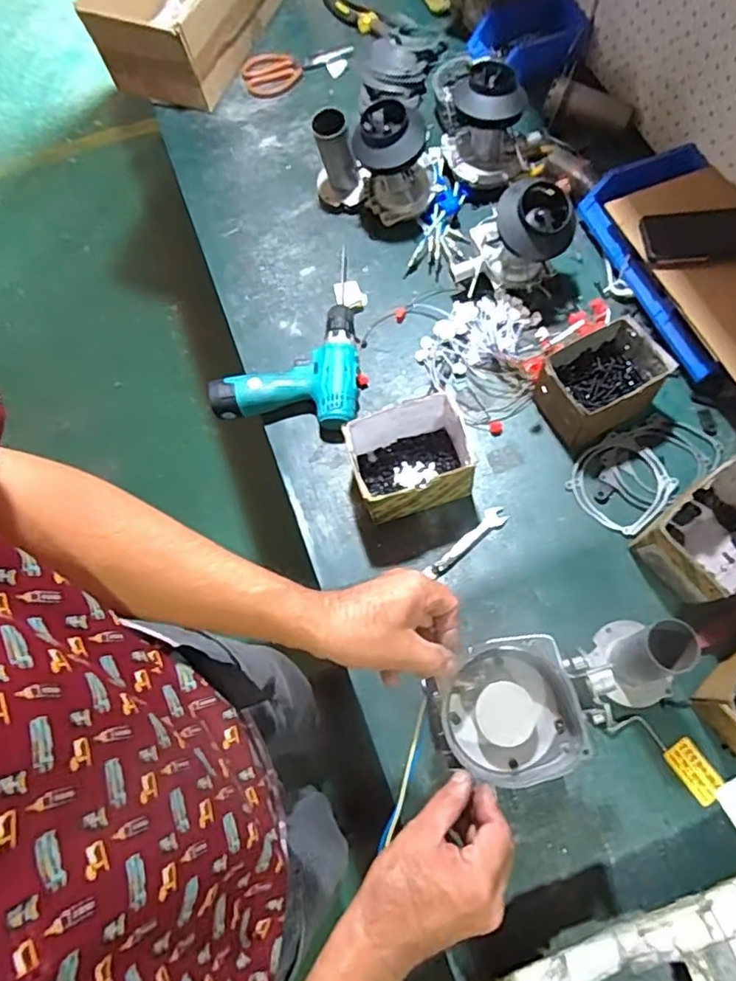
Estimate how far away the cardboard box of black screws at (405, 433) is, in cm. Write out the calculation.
Endpoints: (353, 476), (468, 439)
Physical span ≈ 15.5 cm
Span in the image = √((468 - 353)² + (476 - 439)²) = 121 px
Focal length ≈ 590 px
Depth = focal length · physical span / span in the image = 590 · 15.5 / 121 = 75.6 cm
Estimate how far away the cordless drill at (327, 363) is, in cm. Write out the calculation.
Endpoints: (355, 281), (219, 418)
Physical span ≈ 27.7 cm
Span in the image = √((355 - 219)² + (418 - 281)²) = 193 px
Depth = focal length · physical span / span in the image = 590 · 27.7 / 193 = 84.7 cm
